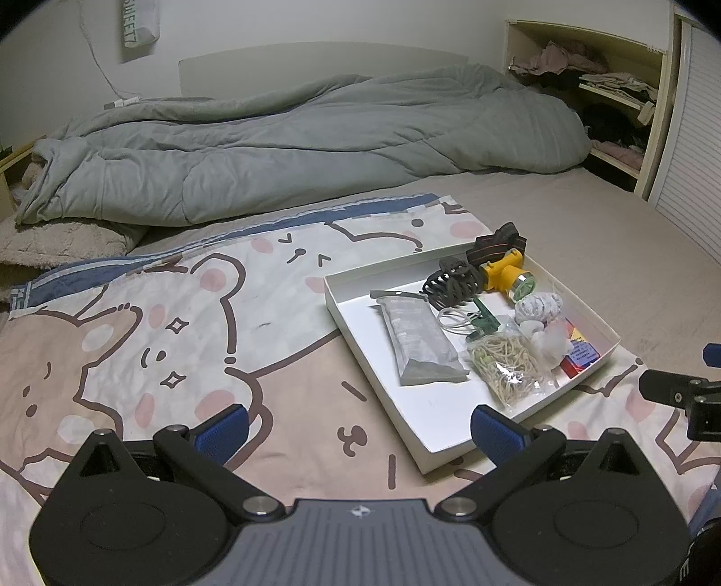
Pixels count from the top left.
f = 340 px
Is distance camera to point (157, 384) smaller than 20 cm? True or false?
False.
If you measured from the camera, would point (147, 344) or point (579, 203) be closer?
Point (147, 344).
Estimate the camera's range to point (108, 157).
53.9 cm.
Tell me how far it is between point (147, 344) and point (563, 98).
166.8 cm.
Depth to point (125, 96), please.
72.5 cm.
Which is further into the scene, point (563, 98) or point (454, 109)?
Point (563, 98).
